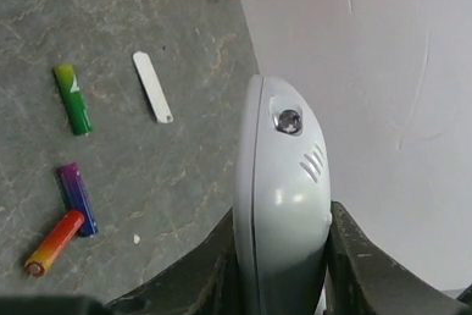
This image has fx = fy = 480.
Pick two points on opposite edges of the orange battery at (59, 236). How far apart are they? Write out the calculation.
Actual size: about 4.2 cm
Opposite edges: (30, 273), (80, 212)
Size in the image = sqrt((80 - 30)^2 + (273 - 212)^2) = 79 px
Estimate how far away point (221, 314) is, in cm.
8.4
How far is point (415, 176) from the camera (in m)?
0.796
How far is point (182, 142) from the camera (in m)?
0.437
